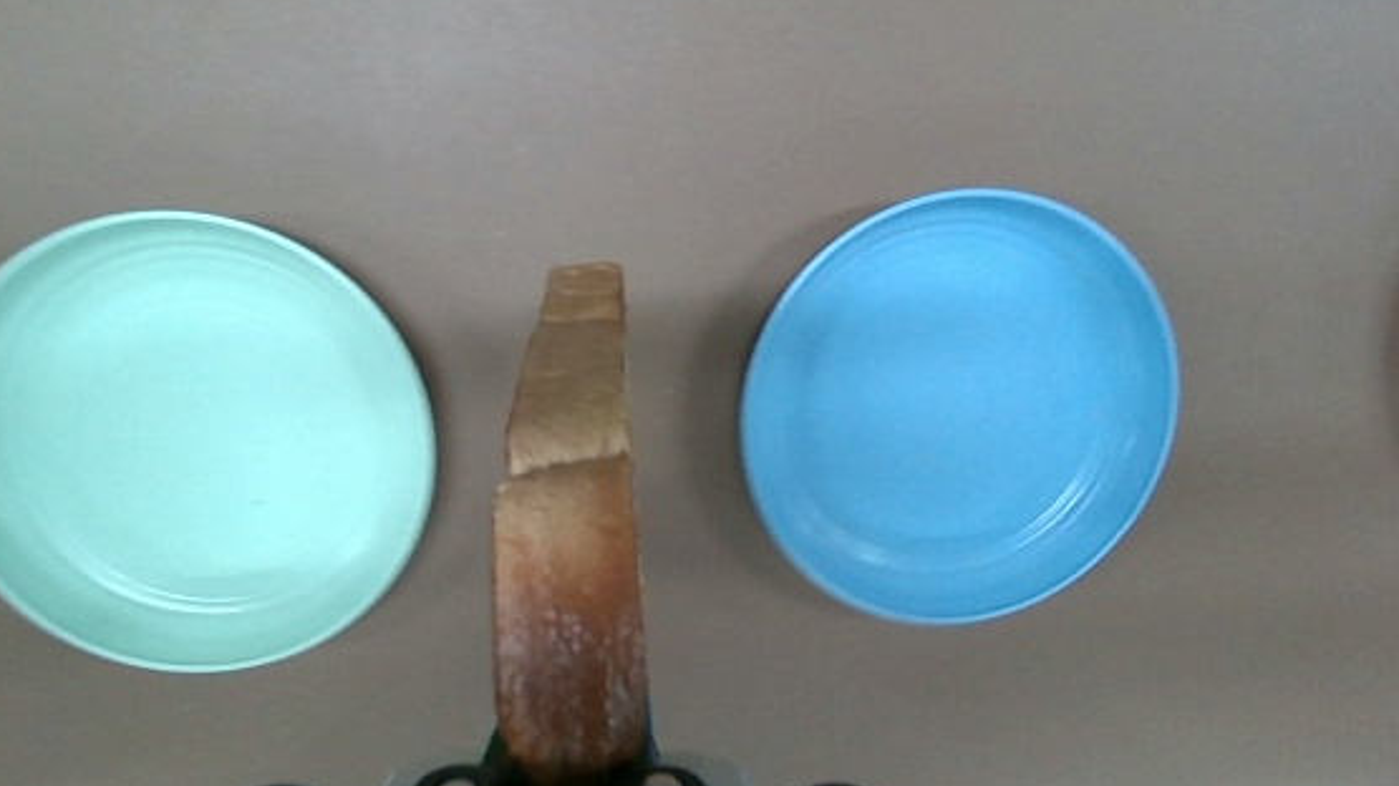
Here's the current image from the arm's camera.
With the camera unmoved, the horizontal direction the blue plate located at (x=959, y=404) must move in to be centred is left.
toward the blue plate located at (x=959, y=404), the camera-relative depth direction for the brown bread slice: farther
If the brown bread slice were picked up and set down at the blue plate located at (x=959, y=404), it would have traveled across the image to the right.
